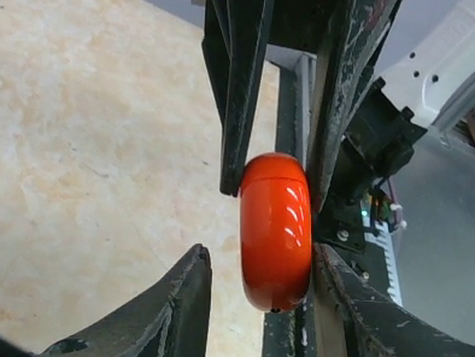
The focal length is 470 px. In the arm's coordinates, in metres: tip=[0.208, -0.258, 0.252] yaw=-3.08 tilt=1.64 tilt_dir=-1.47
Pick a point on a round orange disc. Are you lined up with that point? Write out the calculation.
Round orange disc: at (275, 216)
Going straight down, the gripper lands at: (262, 256)
Offset right in the picture ≈ -0.007 m (measured parallel to the ground, though from here the point appears right of the landing spot)
Offset up in the picture ≈ -0.008 m (measured parallel to the ground, though from here the point appears above the landing spot)
Picture right, in the arm's axes = (cos(yaw), sin(yaw)) = (cos(-3.08), sin(-3.08)) = (-0.998, -0.062)
Picture up, in the arm's axes = (-sin(yaw), cos(yaw)) = (0.062, -0.998)
Move = offset right × picture right + offset up × picture up = -0.007 × (-0.998, -0.062) + (-0.008) × (0.062, -0.998) = (0.006, 0.008) m
New position = tip + move = (0.208, -0.258) + (0.006, 0.008) = (0.214, -0.250) m
Length of the move = √(0.006² + 0.008²) = 0.010 m
Lined up (within 0.02 m)? 0.010 < 0.02, so yes
